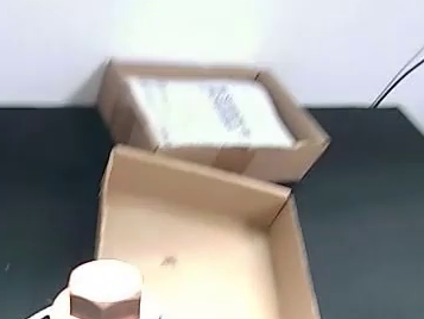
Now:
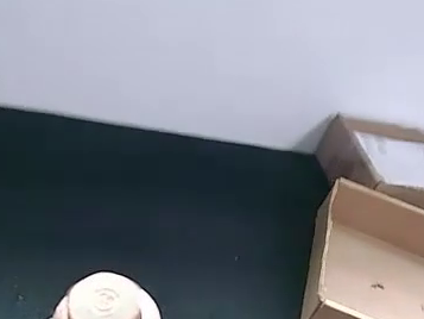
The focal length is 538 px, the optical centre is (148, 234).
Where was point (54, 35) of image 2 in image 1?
out of view
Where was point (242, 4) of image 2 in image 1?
out of view
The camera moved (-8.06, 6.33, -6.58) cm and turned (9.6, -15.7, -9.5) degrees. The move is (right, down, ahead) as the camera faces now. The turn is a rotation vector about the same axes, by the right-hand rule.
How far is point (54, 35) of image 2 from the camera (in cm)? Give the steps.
Same point in image 1: out of view, so can't triangulate
Estimated depth ~ 53.6 cm
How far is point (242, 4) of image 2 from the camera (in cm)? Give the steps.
Same point in image 1: out of view, so can't triangulate
Estimated depth ~ 53.5 cm
